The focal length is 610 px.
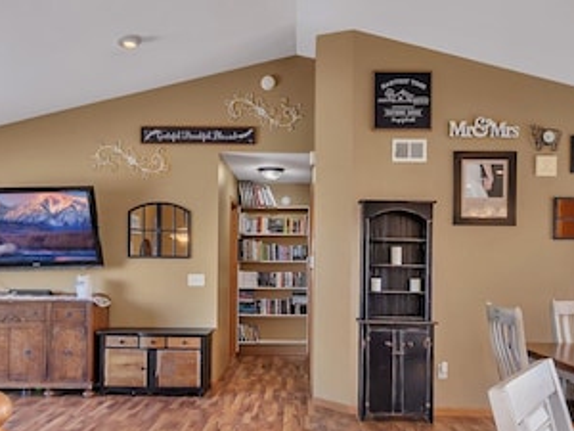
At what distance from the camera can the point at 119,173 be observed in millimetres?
6205

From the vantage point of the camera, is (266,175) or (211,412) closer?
(211,412)

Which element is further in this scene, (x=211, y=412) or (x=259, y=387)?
(x=259, y=387)

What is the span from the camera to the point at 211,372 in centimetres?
584

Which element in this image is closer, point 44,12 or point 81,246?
point 44,12

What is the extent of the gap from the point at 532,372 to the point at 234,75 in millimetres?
5489

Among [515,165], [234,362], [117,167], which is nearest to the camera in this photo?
[515,165]

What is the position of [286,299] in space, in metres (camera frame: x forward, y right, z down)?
(8.03, -0.01, 1.14)

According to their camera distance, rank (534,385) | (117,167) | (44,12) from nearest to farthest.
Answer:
(534,385) → (44,12) → (117,167)

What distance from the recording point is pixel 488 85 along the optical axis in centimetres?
522

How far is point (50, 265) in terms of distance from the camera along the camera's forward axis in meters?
5.99

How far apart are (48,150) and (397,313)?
151 inches

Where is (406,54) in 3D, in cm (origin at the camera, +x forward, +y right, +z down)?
(525, 102, -134)

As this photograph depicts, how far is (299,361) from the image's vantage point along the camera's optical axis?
7.74m

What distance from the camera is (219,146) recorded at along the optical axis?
6176 millimetres

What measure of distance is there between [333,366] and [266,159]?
2.56m

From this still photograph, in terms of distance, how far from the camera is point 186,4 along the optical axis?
15.1 feet

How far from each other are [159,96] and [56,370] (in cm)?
285

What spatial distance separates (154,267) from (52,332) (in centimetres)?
114

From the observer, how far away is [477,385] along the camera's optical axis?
496 centimetres

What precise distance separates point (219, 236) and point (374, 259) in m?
1.83

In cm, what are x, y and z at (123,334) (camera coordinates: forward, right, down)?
(565, -154, 113)

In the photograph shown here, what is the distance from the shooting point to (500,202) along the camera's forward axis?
5.13 m
